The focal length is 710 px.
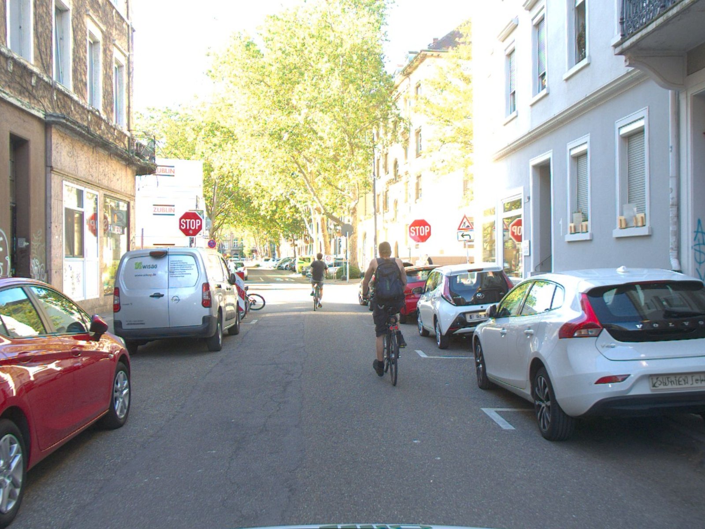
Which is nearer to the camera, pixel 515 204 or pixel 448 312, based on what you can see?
pixel 448 312

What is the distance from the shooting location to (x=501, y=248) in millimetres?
22366

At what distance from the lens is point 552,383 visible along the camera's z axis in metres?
6.41

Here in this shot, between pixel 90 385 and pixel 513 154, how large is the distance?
17.1 metres

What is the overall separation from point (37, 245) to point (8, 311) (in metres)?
11.4

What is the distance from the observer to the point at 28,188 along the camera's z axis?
1513 cm

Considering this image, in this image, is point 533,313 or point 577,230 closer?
point 533,313

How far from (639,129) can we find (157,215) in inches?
1756

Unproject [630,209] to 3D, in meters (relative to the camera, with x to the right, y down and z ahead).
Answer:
(5.26, -0.99, 13.56)

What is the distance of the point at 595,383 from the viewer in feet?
19.2

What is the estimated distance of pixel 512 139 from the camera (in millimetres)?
20976

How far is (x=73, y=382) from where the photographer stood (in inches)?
211

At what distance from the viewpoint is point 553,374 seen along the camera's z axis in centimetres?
621

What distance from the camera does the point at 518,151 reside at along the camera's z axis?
20.4 metres

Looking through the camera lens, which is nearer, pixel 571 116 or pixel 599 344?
pixel 599 344

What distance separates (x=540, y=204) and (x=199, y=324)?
35.1ft

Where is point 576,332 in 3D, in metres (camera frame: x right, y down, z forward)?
(1.88, 0.54, 6.03)

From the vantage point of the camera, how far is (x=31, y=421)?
180 inches

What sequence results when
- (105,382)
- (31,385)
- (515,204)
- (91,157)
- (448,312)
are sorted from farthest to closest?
(515,204) > (91,157) > (448,312) > (105,382) > (31,385)

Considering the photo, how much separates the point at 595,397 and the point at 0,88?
1225 centimetres

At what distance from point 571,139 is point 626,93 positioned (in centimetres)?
294

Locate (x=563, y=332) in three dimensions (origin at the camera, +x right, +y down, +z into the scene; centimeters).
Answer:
(184, 56, 625)

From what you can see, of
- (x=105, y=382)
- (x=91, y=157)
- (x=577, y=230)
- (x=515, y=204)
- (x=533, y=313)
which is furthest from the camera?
(x=515, y=204)
